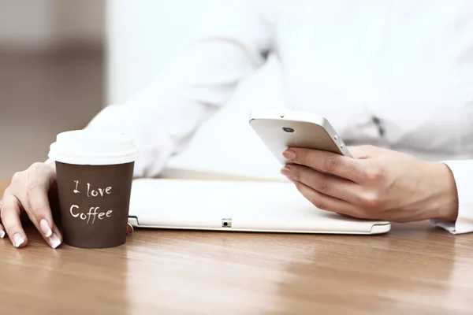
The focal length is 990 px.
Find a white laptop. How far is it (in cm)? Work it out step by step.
Position in the image: (235, 207)
Opposite edges: (131, 198), (389, 224)
Apparent span = √((389 - 131)² + (224 - 198)²) = 259 px
True span ≈ 26.3 cm
Distance = focal length · true span / apparent span = 990 · 26.3 / 259 = 100.5 cm
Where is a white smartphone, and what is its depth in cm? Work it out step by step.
Position in the image: (296, 132)
Opposite edges: (250, 124), (342, 141)
Apparent span = √((342 - 250)² + (141 - 124)²) = 94 px
True span ≈ 8.8 cm
Distance = focal length · true span / apparent span = 990 · 8.8 / 94 = 92.7 cm
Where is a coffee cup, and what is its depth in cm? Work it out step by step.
Position in the image: (93, 187)
Opposite edges: (93, 131), (94, 246)
Apparent span = √((94 - 93)² + (246 - 131)²) = 115 px
True span ≈ 10.3 cm
Distance = focal length · true span / apparent span = 990 · 10.3 / 115 = 88.7 cm
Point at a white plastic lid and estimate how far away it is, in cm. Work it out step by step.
Position in the image: (93, 148)
Opposite edges: (50, 147), (137, 149)
Apparent span = √((137 - 50)² + (149 - 147)²) = 87 px
True span ≈ 7.8 cm
Distance = focal length · true span / apparent span = 990 · 7.8 / 87 = 88.8 cm
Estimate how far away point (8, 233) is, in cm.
92.7
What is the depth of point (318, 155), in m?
0.961
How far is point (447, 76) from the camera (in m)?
1.297
